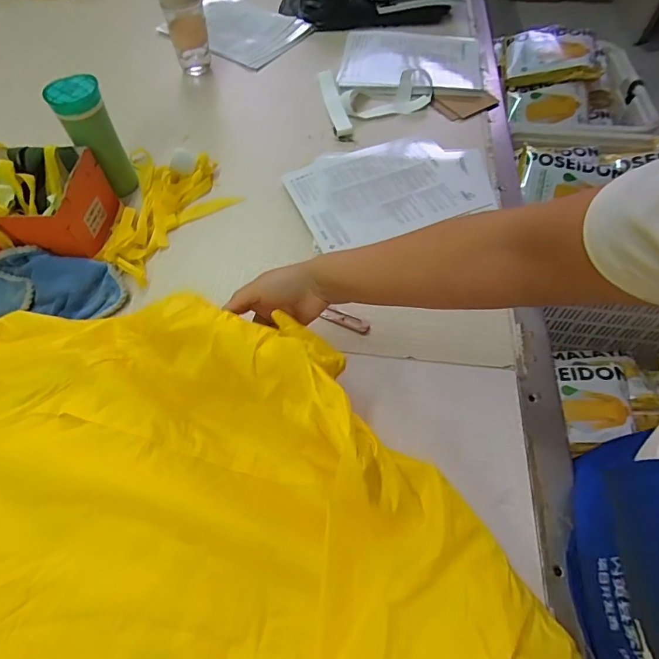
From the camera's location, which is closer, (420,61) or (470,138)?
(470,138)

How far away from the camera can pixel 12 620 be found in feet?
1.286

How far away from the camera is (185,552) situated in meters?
0.433

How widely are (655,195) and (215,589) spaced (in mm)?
471

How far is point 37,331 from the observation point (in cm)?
52.2

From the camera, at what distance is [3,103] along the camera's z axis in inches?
53.29

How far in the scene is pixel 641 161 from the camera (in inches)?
63.13

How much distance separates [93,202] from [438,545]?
0.656 meters

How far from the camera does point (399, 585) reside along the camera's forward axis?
0.402 meters

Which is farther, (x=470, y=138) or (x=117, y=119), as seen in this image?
(x=117, y=119)

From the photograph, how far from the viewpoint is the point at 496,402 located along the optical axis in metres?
0.567

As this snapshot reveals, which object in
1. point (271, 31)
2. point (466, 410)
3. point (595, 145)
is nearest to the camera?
point (466, 410)

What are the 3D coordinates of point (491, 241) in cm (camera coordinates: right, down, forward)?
(13.9, -7.7, 39.1)

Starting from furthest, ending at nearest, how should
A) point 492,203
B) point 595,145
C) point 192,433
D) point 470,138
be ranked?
point 595,145 → point 470,138 → point 492,203 → point 192,433

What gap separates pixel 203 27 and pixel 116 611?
3.221 feet

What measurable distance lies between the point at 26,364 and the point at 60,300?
149mm

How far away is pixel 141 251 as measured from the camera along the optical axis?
0.665 metres

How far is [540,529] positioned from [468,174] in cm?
55.4

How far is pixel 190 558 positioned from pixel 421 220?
0.553 m

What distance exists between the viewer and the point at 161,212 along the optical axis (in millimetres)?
700

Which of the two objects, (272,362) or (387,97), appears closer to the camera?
(272,362)

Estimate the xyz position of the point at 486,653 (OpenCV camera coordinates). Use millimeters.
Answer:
(121, 252, 373)

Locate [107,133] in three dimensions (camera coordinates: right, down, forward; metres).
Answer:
(-0.346, -0.306, 0.654)
